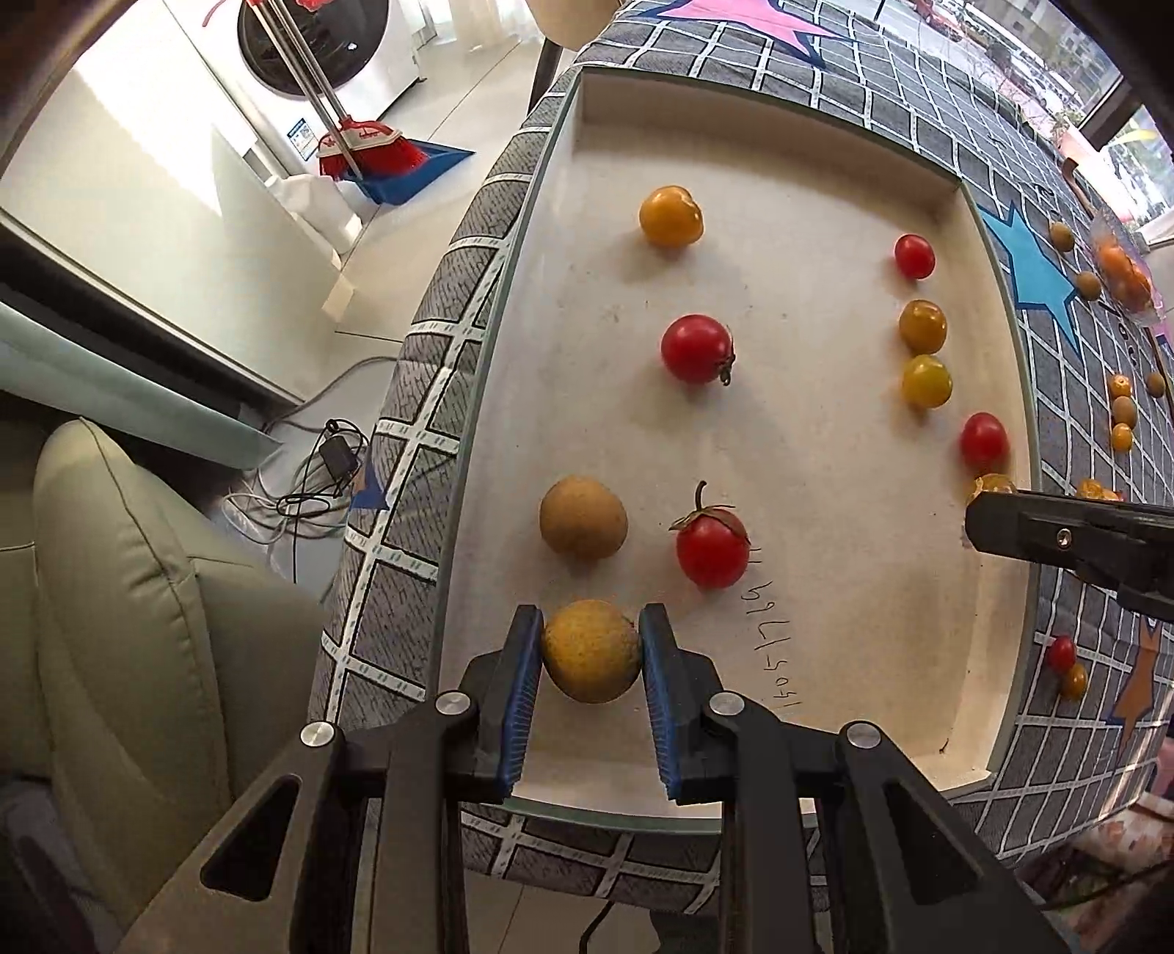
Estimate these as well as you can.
**Question:** Say the depth of the brown fruit at column 580, row 514.
A. 2.7 in B. 0.8 in C. 1.5 in D. 4.9 in
**Answer:** D. 4.9 in

**Question:** With the gripper opened to 2 in, will the brown fruit at column 580, row 514 fit between the fingers?
A. No B. Yes
**Answer:** B. Yes

**Question:** What is the depth value of the pale wooden tray?
A. 11.2 in B. 5.4 in
**Answer:** B. 5.4 in

